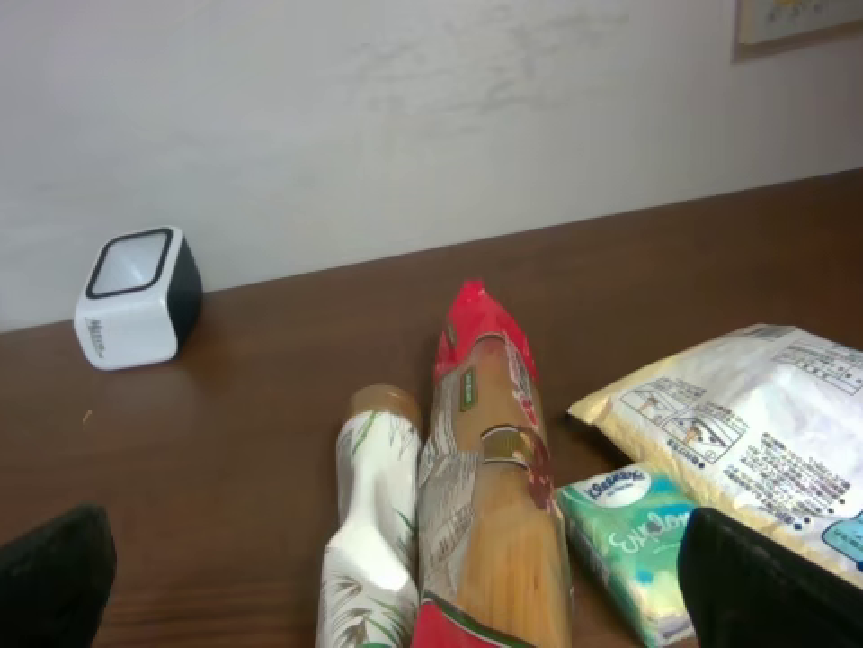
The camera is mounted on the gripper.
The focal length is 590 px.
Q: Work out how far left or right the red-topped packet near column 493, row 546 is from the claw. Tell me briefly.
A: Around 3.7 cm right.
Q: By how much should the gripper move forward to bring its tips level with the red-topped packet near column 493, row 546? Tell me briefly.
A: Close to 9.4 cm.
